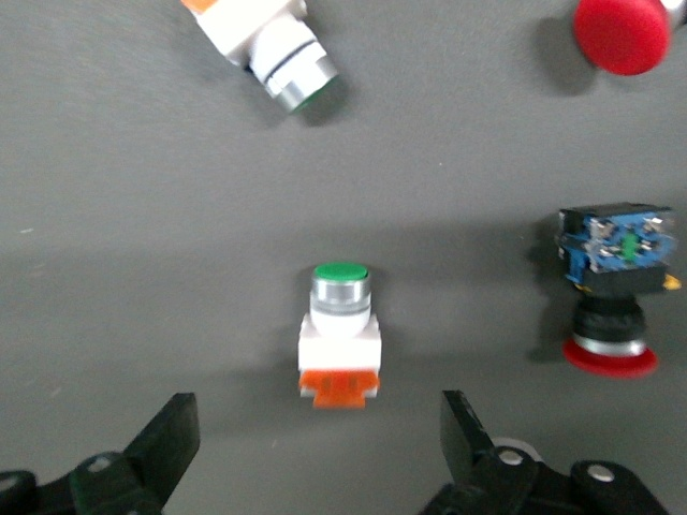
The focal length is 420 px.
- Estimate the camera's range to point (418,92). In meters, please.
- 0.180 m
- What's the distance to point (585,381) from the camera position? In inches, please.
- 8.8 in
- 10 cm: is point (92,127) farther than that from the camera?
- yes
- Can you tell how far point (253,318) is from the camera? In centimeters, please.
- 20.8 cm
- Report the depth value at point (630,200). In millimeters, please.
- 196 mm
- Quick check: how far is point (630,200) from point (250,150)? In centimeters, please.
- 17.9 cm
